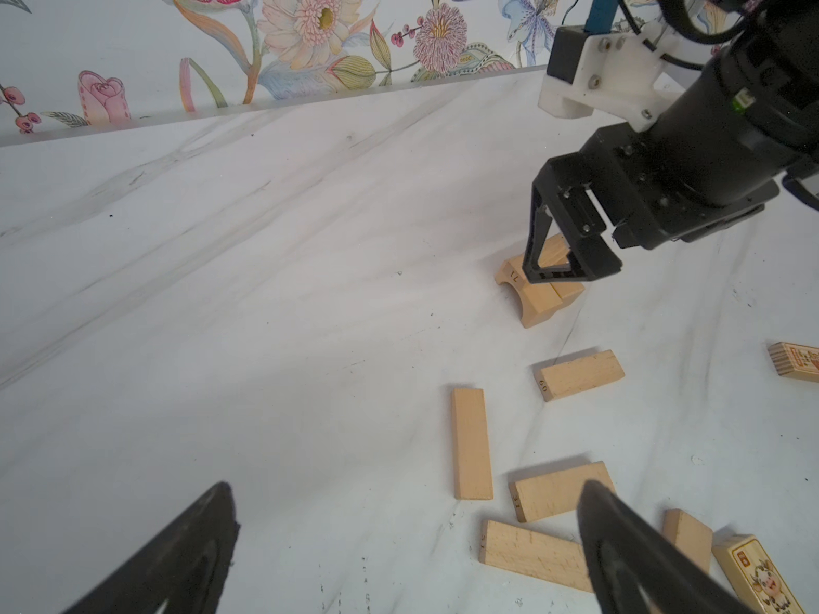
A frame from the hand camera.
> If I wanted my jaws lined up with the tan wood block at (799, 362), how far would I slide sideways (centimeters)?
right: 38.0
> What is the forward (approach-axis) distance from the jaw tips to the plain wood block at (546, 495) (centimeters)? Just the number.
10.7
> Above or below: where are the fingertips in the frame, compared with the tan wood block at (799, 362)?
below
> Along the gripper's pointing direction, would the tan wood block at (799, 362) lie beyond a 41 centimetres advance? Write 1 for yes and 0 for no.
0
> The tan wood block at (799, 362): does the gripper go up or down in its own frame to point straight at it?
down
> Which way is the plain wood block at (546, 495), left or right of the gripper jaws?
right
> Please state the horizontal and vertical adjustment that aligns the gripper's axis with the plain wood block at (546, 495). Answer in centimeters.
right: 10.3, down: 14.4
